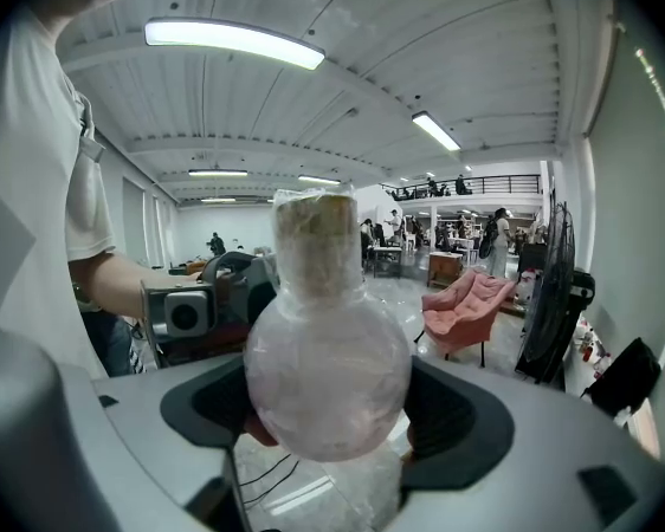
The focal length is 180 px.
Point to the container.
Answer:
(328, 368)

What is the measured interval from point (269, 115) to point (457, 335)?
347.2 cm

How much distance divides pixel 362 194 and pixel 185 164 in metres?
4.946

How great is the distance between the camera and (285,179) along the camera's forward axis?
4830mm

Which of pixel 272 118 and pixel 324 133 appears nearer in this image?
pixel 272 118

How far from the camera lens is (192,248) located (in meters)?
4.938

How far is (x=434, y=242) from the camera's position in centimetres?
498.4

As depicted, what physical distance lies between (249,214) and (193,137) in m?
3.120

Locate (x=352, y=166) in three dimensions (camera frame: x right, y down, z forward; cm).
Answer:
(50.3, -256.9, 424.8)

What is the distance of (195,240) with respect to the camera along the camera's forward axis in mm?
4926

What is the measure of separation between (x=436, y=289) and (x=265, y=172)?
5.282 meters

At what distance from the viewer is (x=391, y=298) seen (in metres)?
3.393

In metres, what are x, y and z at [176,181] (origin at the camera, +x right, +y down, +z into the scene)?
(-3.947, -2.199, 3.443)

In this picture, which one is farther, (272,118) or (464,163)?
(464,163)

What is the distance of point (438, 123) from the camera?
5.622 ft

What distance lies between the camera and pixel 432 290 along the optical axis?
3702 mm

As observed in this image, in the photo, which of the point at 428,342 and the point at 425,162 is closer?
the point at 428,342

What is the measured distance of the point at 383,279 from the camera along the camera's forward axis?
4.753 meters
